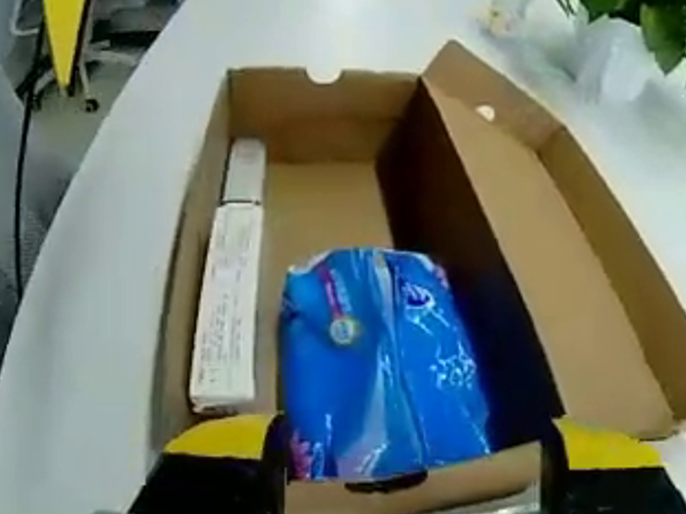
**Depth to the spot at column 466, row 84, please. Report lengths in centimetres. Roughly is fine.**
36 centimetres

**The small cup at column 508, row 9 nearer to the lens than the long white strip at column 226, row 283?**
no

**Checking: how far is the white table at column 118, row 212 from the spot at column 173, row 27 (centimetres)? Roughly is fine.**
39 centimetres

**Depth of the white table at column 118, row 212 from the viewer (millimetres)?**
332 millimetres

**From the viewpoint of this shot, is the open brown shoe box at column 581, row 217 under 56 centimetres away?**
yes

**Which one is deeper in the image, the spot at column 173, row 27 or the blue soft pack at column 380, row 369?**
the spot at column 173, row 27

